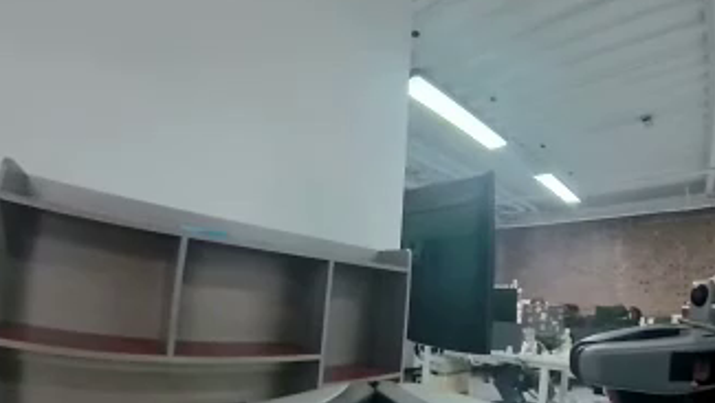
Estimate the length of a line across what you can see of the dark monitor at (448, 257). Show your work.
Real size ≈ 69.6 cm
Endpoints: (448, 181), (448, 349)
Apparent size = 349 - 181 = 168 px
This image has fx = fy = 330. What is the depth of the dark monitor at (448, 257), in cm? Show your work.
Distance from the camera = focal length * real size / apparent size = 330 * 69.6 / 168 = 136.7 cm
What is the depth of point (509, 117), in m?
3.01
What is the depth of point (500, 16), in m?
1.87
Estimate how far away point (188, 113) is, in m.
0.67
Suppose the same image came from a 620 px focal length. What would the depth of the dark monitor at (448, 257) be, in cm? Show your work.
Distance from the camera = focal length * real size / apparent size = 620 * 69.6 / 168 = 256.9 cm
